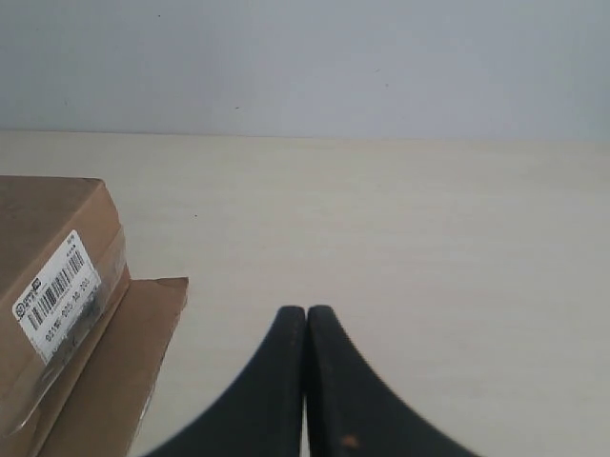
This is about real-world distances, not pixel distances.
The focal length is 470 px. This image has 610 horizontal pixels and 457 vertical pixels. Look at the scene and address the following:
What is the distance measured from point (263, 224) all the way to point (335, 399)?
1.435 ft

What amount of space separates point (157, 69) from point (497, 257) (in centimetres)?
50.3

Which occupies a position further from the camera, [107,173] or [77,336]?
[107,173]

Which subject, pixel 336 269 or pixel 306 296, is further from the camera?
pixel 336 269

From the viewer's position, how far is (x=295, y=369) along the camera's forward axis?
3.40 inches

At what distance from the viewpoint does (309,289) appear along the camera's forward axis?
421 millimetres

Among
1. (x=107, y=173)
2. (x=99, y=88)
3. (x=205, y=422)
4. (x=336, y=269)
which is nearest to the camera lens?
(x=205, y=422)

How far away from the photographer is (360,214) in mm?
532

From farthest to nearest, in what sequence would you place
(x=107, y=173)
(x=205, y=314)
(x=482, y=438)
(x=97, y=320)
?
1. (x=107, y=173)
2. (x=205, y=314)
3. (x=97, y=320)
4. (x=482, y=438)

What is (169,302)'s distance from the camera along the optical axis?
15.52 inches

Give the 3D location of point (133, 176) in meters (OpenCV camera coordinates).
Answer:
(-0.214, -0.043, 0.595)

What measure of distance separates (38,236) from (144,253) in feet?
0.550

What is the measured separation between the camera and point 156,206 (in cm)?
53.4

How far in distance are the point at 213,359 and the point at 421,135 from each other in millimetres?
488

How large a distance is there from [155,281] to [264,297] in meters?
0.097

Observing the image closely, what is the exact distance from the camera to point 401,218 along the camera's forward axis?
1.726 feet

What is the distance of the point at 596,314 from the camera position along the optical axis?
405 millimetres

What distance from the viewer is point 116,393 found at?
32.0cm

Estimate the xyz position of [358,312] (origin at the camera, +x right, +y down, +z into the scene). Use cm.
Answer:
(4.7, 8.7, 39.8)

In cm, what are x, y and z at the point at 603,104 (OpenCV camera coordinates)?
(42.9, -15.2, 67.8)

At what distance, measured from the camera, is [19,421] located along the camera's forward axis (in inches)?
10.09

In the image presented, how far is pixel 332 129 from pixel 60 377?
19.91 inches

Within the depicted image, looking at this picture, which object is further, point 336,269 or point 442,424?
point 336,269
